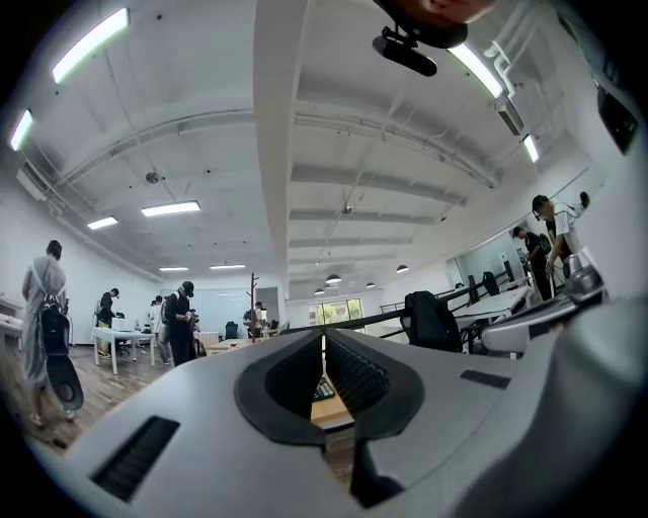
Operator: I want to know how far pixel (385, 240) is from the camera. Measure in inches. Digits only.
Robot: 253.8
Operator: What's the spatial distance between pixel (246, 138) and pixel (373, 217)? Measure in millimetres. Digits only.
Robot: 4033
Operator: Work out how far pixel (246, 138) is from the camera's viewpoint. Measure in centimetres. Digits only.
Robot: 194.9
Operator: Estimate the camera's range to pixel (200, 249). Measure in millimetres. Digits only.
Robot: 4898
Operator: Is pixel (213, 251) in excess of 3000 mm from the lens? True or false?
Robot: true
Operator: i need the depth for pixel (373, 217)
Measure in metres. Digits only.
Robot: 4.735
